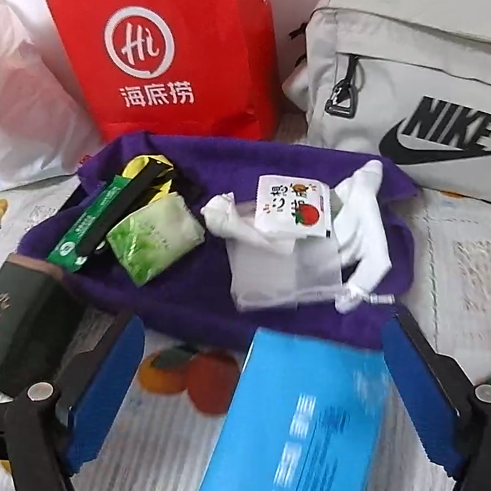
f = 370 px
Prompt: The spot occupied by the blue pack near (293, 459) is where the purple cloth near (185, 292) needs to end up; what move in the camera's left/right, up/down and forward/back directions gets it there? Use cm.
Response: right: 8.3 centimetres; down: 6.2 centimetres; back: 14.6 centimetres

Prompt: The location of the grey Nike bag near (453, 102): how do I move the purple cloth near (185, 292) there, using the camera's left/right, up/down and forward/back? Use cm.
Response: right: 24.4 centimetres; up: 17.2 centimetres; back: 1.2 centimetres

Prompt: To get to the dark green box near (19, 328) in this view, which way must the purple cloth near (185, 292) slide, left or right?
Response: left

